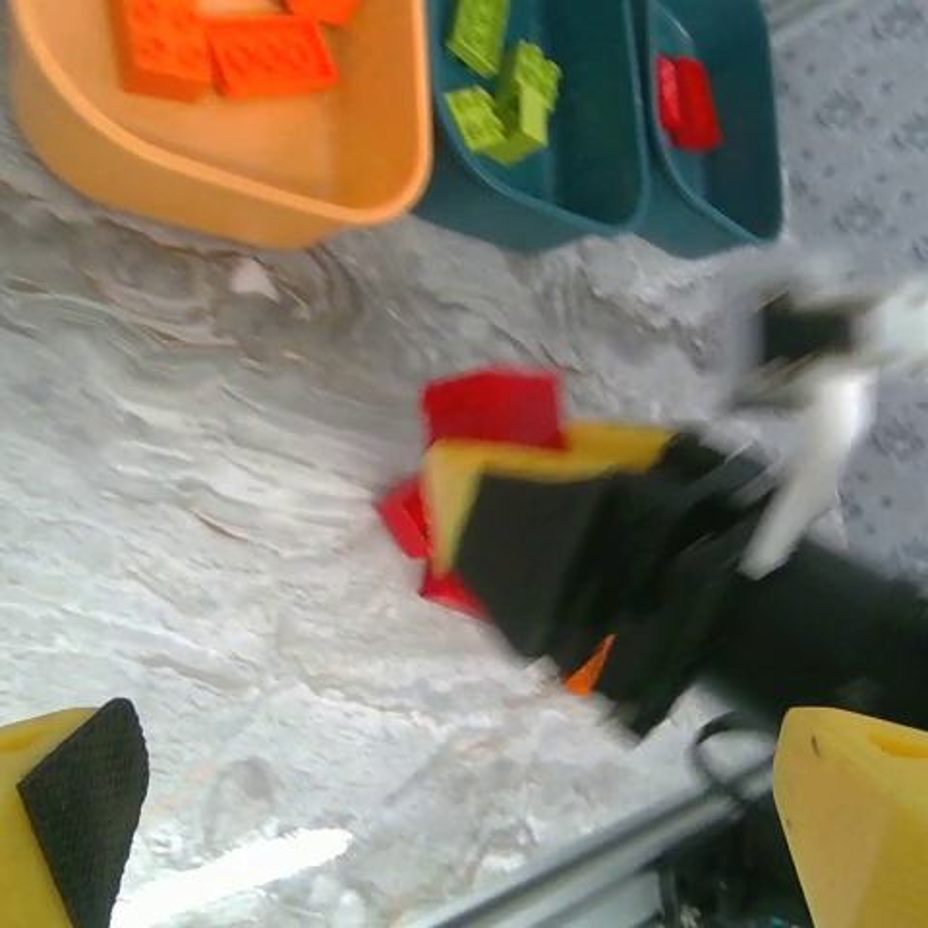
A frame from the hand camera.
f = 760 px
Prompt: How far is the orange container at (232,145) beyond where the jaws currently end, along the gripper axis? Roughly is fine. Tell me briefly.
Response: About 30 centimetres.

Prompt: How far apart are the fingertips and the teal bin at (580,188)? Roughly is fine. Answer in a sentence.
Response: The fingertips are 43 centimetres from the teal bin at (580,188).

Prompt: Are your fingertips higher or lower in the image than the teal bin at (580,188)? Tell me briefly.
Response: In the image, the fingertips appear lower than the teal bin at (580,188).

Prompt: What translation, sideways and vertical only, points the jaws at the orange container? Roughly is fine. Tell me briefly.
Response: About 10 centimetres left and 5 centimetres up.

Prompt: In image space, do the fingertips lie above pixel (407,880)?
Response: Yes.

